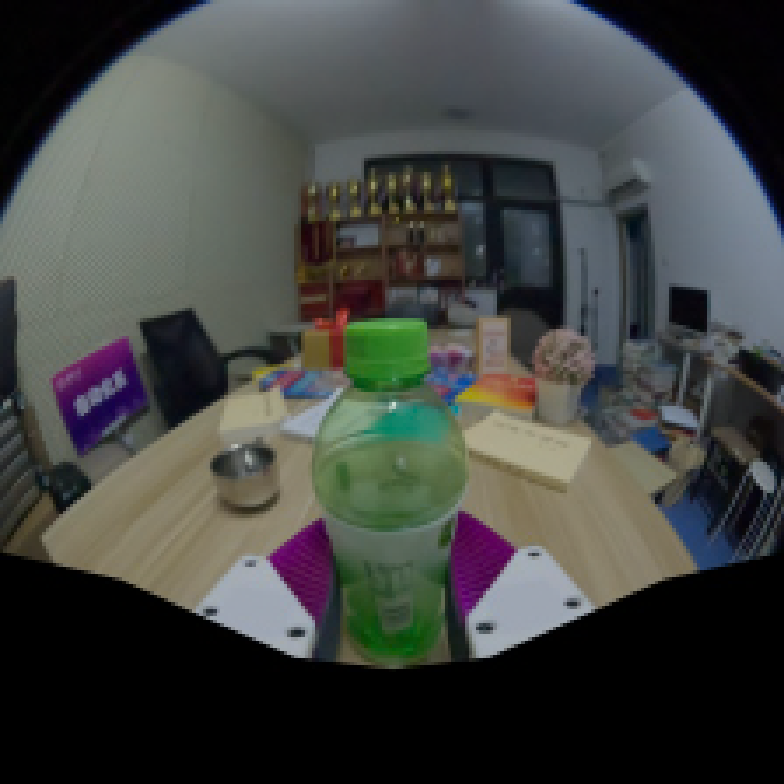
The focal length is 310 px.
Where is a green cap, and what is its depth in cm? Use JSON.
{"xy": [379, 348], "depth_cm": 8.7}
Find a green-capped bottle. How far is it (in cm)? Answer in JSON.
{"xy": [390, 463], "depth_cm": 8.5}
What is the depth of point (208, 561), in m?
0.218
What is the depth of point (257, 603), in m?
0.067
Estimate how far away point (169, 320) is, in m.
1.280
